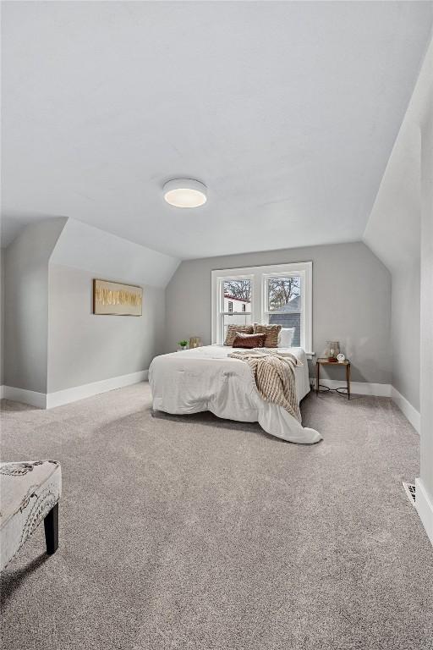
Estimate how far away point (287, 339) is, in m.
5.34
